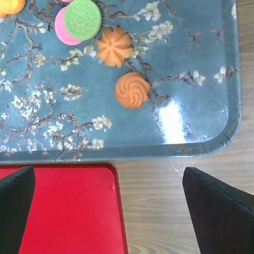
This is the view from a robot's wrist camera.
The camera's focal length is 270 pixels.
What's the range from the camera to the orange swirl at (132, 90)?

That's 0.306m.

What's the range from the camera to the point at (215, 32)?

That's 0.281m.

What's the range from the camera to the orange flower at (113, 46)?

That's 0.301m.

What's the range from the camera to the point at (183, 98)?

That's 0.306m.

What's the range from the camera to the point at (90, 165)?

That's 0.361m.

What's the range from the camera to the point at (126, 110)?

That's 0.327m.

